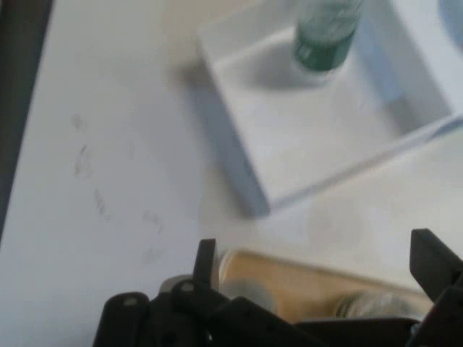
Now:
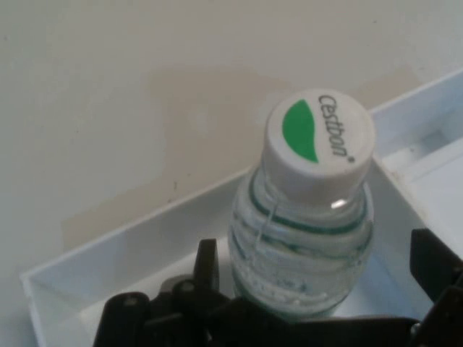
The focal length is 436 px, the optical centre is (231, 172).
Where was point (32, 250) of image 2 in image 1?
[175, 30]
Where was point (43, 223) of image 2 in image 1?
[179, 15]
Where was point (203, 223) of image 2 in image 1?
[276, 12]
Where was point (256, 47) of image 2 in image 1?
out of view
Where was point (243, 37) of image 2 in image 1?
out of view
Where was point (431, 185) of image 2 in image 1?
out of view
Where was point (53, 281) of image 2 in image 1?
[201, 35]
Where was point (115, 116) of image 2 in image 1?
out of view
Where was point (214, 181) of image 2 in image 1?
out of view
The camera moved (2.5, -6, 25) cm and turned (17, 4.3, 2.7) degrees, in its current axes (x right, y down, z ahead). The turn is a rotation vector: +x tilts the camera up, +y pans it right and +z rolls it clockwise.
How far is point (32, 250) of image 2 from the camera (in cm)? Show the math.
In image 1: (175, 30)
Lens distortion: small
Without the rotation = (175, 30) rotated by (-17, -4.3, -2.7) degrees = (141, 167)
Disparity in x = 141 - 32 = 109 px
Pixels from centre = 141 - 231 = -90 px
Depth = (focal length × move right - pixels from centre × move ahead) / disparity = (436 × 2.5 - (-90) × 25) / 109 = (1090 - (-2250)) / 109 = 3340 / 109 = 30.6 cm
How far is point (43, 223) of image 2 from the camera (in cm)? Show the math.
In image 1: (179, 15)
Lens distortion: small
Without the rotation = (179, 15) rotated by (-17, -4.3, -2.7) degrees = (145, 153)
Disparity in x = 145 - 43 = 102 px
Pixels from centre = 145 - 231 = -86 px
Depth = (focal length × move right - pixels from centre × move ahead) / disparity = (436 × 2.5 - (-86) × 25) / 102 = (1090 - (-2150)) / 102 = 3240 / 102 = 31.8 cm
